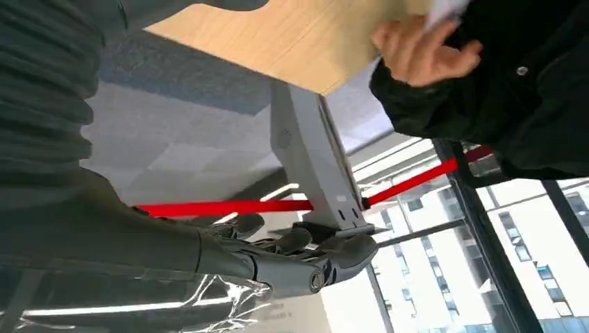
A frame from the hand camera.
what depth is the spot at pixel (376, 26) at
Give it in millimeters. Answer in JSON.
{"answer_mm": 444}
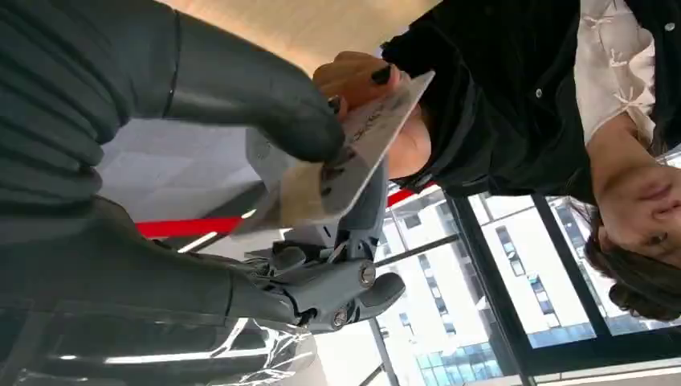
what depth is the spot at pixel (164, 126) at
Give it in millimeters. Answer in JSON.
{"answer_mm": 1991}
